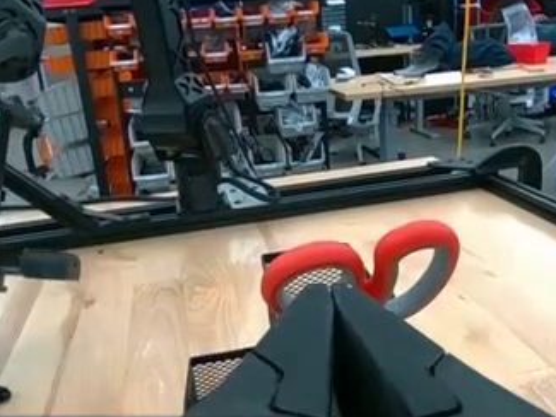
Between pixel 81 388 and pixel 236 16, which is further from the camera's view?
pixel 236 16

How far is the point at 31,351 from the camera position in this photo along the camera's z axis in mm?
439

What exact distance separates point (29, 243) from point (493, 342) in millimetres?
507

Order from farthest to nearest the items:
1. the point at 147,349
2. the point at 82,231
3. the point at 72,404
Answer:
the point at 82,231 → the point at 147,349 → the point at 72,404

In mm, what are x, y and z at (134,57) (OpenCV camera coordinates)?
(-616, -648, 2354)

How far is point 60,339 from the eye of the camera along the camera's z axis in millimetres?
452

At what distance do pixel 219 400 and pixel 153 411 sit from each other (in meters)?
0.33

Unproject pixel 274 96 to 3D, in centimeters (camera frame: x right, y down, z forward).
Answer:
(-1.4, -45.0, 222.0)

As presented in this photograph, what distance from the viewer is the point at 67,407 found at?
36.7cm

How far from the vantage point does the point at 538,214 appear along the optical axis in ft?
2.03

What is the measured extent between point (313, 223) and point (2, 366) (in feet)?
1.20

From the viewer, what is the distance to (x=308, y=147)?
7.854 feet

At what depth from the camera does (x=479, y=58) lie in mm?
2688

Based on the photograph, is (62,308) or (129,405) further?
(62,308)

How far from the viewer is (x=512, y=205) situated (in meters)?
0.66

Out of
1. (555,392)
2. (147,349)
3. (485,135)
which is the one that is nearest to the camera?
(555,392)

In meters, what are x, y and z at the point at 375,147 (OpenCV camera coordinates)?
(0.640, -0.399, 3.644)

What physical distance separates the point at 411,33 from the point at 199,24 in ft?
8.82

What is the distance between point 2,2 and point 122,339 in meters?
0.27

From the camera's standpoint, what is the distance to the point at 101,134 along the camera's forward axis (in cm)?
251.0

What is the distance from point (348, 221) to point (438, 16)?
14.156 feet

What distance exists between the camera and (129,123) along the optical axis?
2468mm
